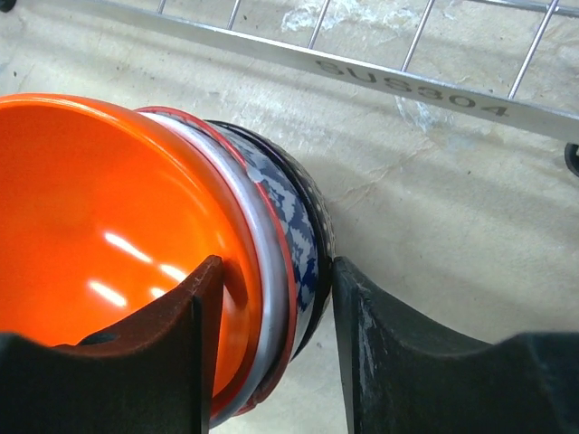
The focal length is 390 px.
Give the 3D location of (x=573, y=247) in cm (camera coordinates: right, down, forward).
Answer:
(12.4, 1.3, 17.2)

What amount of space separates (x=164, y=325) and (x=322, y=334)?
146 millimetres

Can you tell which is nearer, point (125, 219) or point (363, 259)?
point (125, 219)

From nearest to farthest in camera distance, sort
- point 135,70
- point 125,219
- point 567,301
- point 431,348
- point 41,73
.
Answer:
point 431,348
point 125,219
point 567,301
point 135,70
point 41,73

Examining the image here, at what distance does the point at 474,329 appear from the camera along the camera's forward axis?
0.614 ft

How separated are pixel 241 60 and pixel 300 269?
14.3 centimetres

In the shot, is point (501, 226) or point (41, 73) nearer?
point (501, 226)

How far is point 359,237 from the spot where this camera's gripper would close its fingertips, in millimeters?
68

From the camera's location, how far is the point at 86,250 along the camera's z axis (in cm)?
15.1

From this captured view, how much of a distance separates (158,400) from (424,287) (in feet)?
0.512

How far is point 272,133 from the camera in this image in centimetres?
21.7

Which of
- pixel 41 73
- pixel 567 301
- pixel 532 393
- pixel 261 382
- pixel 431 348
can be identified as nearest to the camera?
pixel 532 393

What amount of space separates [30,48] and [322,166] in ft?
0.766

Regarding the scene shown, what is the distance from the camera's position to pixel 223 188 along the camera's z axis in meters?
0.117

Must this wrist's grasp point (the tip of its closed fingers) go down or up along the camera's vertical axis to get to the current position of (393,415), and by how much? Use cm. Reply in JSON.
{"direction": "down", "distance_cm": 1.8}

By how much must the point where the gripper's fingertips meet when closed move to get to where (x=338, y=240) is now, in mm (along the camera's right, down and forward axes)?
(30, -6, 58)

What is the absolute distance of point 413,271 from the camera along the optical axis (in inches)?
7.69

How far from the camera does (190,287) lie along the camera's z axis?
0.356 feet

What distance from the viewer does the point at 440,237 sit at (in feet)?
0.625

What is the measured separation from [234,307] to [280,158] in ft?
0.184

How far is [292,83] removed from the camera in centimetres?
21.2

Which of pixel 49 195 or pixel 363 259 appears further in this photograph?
pixel 363 259

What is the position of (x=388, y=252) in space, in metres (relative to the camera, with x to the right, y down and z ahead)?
(0.050, 0.018, 0.199)

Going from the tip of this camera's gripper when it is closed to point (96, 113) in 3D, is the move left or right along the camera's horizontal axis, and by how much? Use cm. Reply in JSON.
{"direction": "left", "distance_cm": 5.0}

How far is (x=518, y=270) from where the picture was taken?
179 millimetres

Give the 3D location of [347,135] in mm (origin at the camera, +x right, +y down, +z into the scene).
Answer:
(30, -42, 203)

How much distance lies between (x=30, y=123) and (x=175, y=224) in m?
0.056
